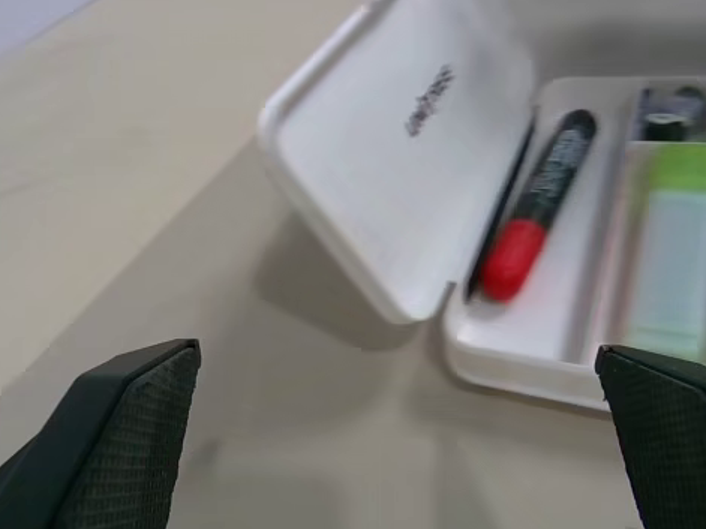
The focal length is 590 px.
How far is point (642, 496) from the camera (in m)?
0.088
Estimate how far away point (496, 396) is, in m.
0.201
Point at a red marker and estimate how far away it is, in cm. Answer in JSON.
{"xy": [519, 242], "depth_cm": 22.4}
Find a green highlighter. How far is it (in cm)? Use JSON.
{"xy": [676, 282], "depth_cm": 20.0}
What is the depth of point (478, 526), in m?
0.168
